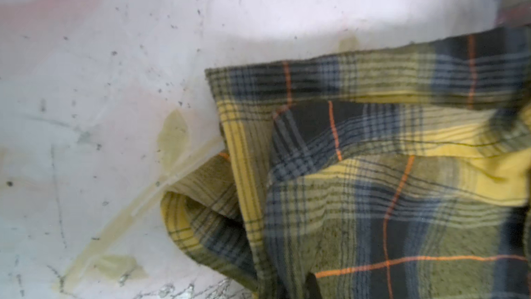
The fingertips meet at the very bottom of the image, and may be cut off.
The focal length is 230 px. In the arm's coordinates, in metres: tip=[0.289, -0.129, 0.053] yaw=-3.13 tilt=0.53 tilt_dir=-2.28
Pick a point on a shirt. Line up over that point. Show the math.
Shirt: at (422, 205)
Going straight down, the gripper lands at: (276, 248)
Error right in the picture ≈ 0.068 m
Error up in the picture ≈ 0.023 m
Picture right, in the arm's axes = (cos(yaw), sin(yaw)) = (cos(-3.13), sin(-3.13)) = (-1.000, -0.012)
Picture up, in the arm's axes = (-sin(yaw), cos(yaw)) = (0.012, -1.000)
Move = error right × picture right + error up × picture up = 0.068 × (-1.000, -0.012) + 0.023 × (0.012, -1.000) = (-0.068, -0.024) m
Goal = tip + move = (0.289, -0.129) + (-0.068, -0.024) = (0.221, -0.153) m
Distance to move = √((-0.068)² + (-0.024)²) = 0.072 m
Lined up already (within 0.02 m)? 0.072 ≥ 0.02, so no
